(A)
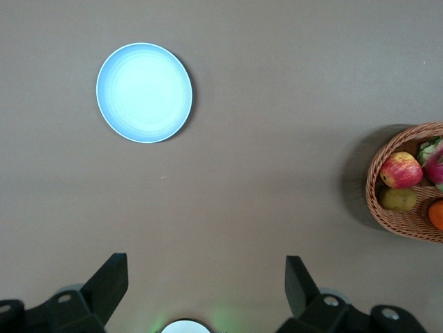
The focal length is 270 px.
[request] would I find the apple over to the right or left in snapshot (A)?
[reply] right
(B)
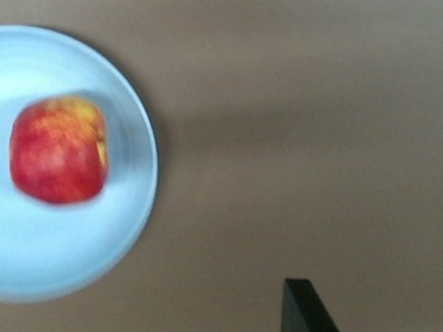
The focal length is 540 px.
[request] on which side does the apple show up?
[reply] left
